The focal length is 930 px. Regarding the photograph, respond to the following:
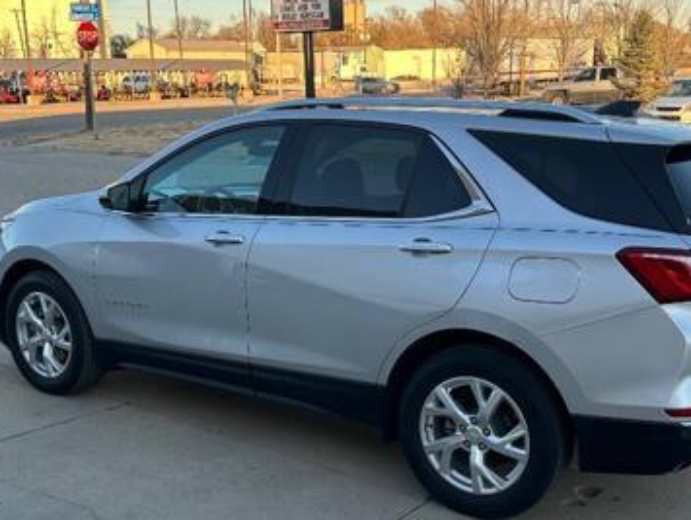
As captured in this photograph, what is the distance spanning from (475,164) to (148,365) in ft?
7.15

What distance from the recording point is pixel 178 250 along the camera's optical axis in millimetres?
4764

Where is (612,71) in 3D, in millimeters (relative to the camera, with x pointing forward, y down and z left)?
(37029, -7384, -10487)

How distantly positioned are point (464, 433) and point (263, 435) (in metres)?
1.39

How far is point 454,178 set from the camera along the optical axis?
3.97 metres

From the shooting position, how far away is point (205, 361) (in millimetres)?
4708

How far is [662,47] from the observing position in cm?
4203

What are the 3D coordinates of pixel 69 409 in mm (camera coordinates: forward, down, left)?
(5274, 857, 1579)

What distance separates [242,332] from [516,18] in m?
25.6

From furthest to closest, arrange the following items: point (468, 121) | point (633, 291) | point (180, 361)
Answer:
point (180, 361) > point (468, 121) > point (633, 291)

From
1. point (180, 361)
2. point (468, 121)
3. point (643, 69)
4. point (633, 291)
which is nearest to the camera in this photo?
point (633, 291)

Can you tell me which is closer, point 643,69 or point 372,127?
point 372,127

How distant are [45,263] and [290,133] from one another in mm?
1786

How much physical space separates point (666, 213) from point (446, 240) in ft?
2.85

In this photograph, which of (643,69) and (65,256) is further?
(643,69)

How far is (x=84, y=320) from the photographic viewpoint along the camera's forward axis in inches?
206

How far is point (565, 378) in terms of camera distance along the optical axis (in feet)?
11.7

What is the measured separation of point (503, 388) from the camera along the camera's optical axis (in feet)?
12.2

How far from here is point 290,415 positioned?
17.0ft

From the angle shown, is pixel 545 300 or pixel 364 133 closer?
pixel 545 300

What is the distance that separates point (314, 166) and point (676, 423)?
2029mm

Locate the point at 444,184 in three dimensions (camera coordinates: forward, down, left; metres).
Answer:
(3.99, -0.32, -0.42)

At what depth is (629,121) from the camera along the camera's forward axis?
399 centimetres
